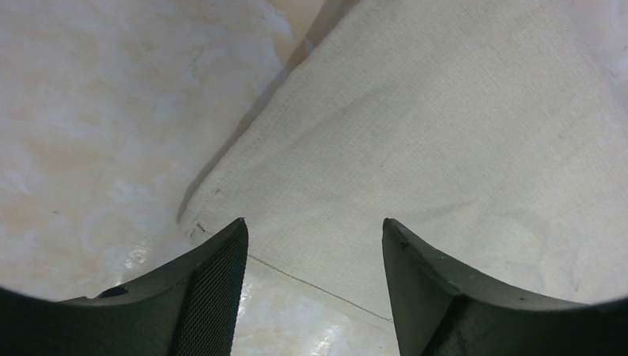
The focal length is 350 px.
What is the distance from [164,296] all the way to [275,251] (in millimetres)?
165

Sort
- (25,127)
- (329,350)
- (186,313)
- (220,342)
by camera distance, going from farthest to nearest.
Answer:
(329,350)
(25,127)
(220,342)
(186,313)

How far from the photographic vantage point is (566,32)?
0.682 feet

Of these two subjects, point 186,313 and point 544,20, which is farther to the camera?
point 544,20

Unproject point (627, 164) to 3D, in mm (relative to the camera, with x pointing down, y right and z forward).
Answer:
(-11, 251, 271)

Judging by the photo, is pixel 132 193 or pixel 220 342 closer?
pixel 220 342

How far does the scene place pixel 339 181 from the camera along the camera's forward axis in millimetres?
219

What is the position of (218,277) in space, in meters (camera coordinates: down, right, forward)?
(0.030, -0.029, 0.103)

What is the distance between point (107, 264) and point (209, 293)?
0.151 meters

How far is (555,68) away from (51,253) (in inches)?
12.89

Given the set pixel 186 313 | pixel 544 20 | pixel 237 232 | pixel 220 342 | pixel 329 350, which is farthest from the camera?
pixel 329 350

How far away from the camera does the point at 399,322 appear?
0.118 m

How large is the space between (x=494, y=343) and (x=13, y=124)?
21.2 cm

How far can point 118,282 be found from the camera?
0.707ft

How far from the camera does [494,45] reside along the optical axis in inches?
7.92

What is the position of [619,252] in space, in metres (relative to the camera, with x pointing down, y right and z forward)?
(0.072, 0.292, 0.323)

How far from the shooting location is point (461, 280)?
0.265 feet

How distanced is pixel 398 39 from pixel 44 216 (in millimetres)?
216

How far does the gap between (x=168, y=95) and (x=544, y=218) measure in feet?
0.956

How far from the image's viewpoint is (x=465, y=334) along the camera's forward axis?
6.7 centimetres

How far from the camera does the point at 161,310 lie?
6.6 cm

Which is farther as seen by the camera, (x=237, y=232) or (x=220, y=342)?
(x=237, y=232)

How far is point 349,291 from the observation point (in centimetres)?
26.5
